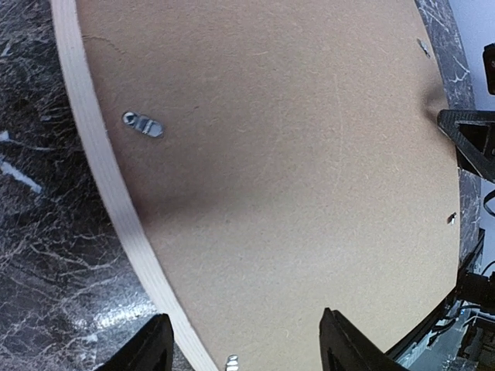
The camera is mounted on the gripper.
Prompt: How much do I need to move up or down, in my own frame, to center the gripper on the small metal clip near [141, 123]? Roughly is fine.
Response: 63 millimeters up

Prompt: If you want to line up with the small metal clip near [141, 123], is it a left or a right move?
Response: left

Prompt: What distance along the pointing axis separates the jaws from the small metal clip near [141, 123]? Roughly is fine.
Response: ~78 millimeters

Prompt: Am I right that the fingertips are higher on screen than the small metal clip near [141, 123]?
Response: no

